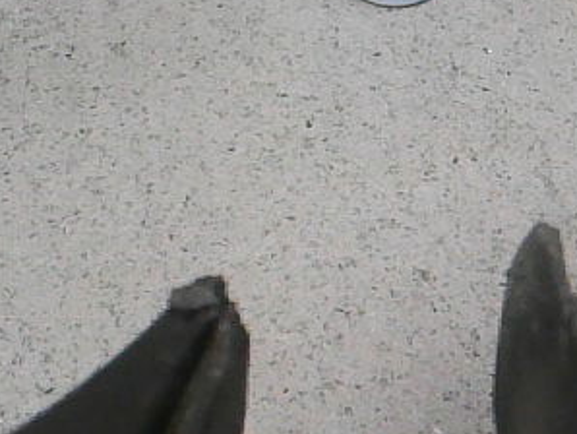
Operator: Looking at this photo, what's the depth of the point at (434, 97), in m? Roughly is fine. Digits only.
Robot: 0.39
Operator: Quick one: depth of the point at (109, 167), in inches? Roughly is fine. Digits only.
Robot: 15
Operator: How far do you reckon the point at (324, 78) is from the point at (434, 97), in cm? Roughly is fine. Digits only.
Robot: 5
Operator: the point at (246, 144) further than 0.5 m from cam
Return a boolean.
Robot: false
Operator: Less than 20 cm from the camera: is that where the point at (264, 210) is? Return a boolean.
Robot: false
